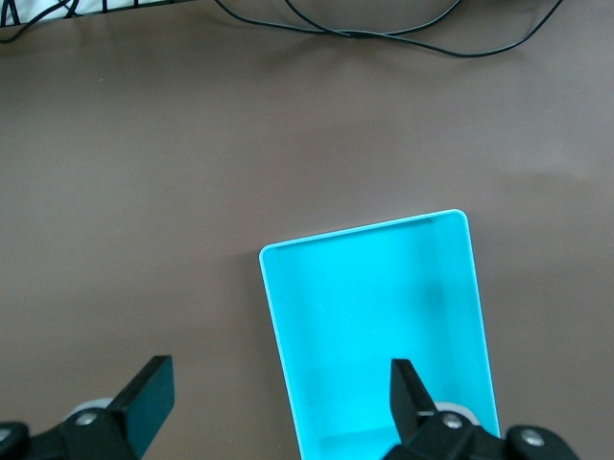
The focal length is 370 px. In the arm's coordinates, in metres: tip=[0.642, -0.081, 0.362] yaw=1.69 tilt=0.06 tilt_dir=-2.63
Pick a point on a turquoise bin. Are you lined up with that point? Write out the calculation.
Turquoise bin: pixel (365, 232)
Going straight down, the gripper lands at: (305, 259)
Error right in the picture ≈ 0.084 m
Error up in the picture ≈ 0.036 m
Picture right, in the arm's axes = (cos(yaw), sin(yaw)) = (cos(1.69), sin(1.69)) = (-0.119, 0.993)
Picture up, in the arm's axes = (-sin(yaw), cos(yaw)) = (-0.993, -0.119)
Move = error right × picture right + error up × picture up = 0.084 × (-0.119, 0.993) + 0.036 × (-0.993, -0.119) = (-0.046, 0.079) m
Goal = tip + move = (0.642, -0.081) + (-0.046, 0.079) = (0.596, -0.002) m
Distance to move = √((-0.046)² + 0.079²) = 0.091 m
Lined up (within 0.02 m)? 0.091 ≥ 0.02, so no
